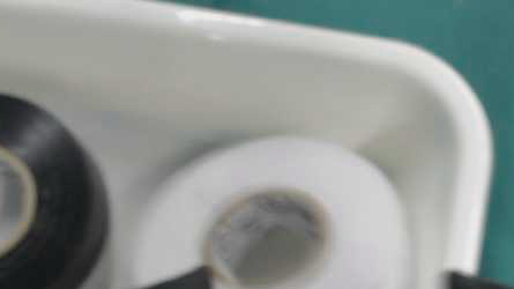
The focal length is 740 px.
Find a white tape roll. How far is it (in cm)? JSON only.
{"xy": [296, 223], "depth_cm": 22.4}
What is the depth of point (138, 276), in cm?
21.3
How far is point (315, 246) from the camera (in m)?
0.22
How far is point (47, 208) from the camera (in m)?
0.22
